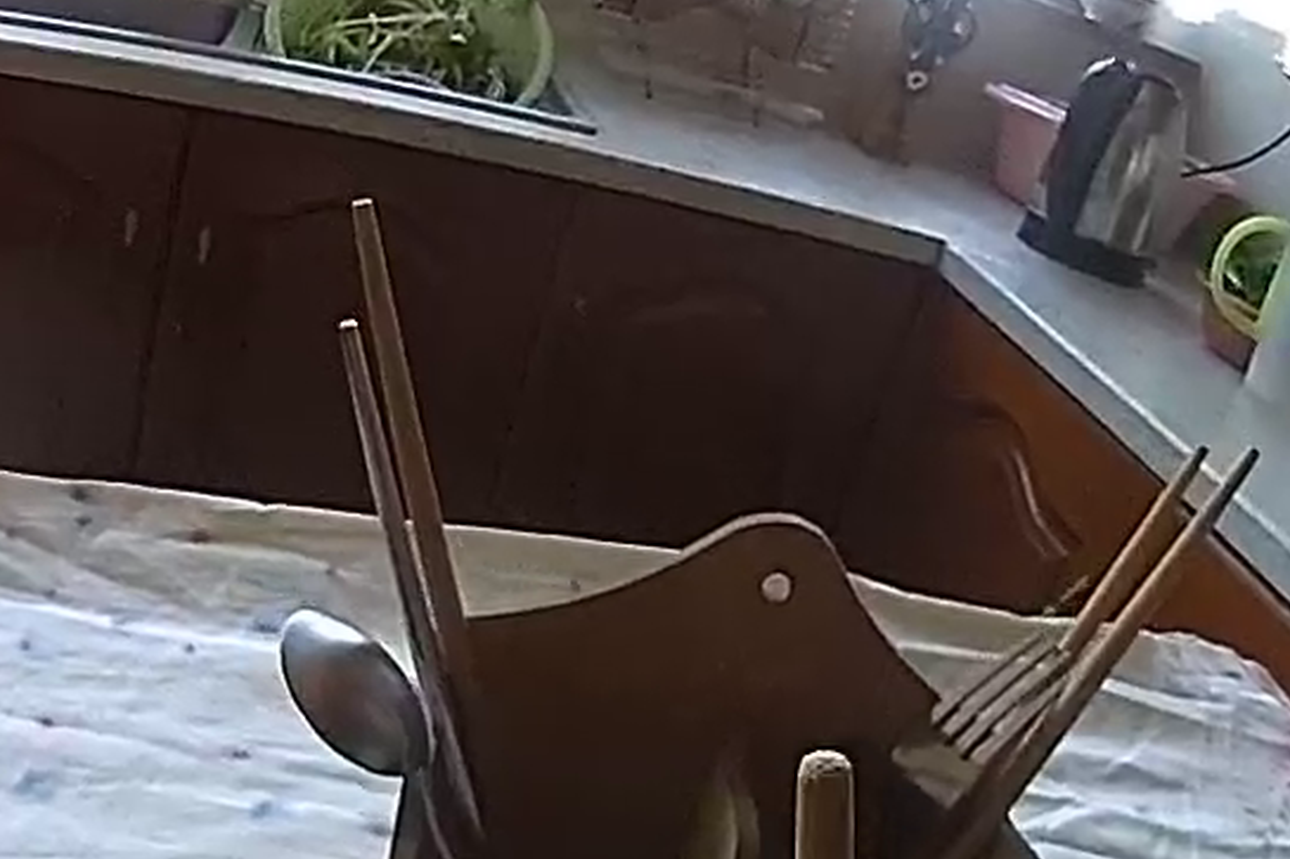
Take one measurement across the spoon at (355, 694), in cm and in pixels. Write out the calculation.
True span ≈ 3.8 cm
Edge pixels: (299, 610), (411, 778)
Span in the image = √((411 - 299)² + (778 - 610)²) = 202 px
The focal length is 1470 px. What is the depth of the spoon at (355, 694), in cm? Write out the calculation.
Distance from the camera = focal length · true span / span in the image = 1470 · 3.8 / 202 = 27.7 cm
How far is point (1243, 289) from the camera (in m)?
1.284
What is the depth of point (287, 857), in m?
0.443
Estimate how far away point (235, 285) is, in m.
1.226
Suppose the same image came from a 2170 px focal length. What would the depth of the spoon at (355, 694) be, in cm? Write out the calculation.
Distance from the camera = focal length · true span / span in the image = 2170 · 3.8 / 202 = 40.8 cm
